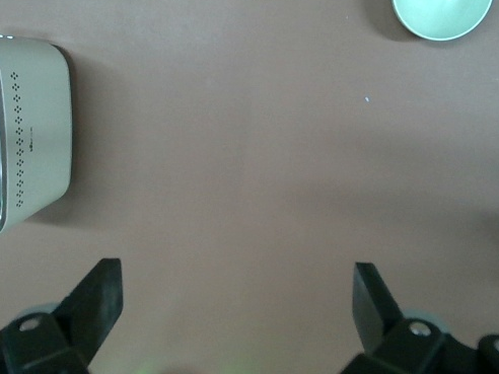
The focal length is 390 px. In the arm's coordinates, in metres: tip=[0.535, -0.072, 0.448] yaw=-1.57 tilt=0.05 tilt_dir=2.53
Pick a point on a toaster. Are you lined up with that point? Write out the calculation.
Toaster: pixel (1, 136)
Spot straight below the gripper: (263, 138)
Gap right in the picture ≈ -0.296 m
Gap up in the picture ≈ 0.032 m
Picture right, in the arm's axes = (cos(yaw), sin(yaw)) = (cos(-1.57), sin(-1.57)) = (0.001, -1.000)
Picture up, in the arm's axes = (-sin(yaw), cos(yaw)) = (1.000, 0.001)
Move = gap right × picture right + gap up × picture up = -0.296 × (0.001, -1.000) + 0.032 × (1.000, 0.001) = (0.032, 0.296) m
New position = tip + move = (0.535, -0.072) + (0.032, 0.296) = (0.567, 0.224) m
Length of the move = √(0.032² + 0.296²) = 0.298 m
Lined up (within 0.02 m)? 0.298 ≥ 0.02, so no
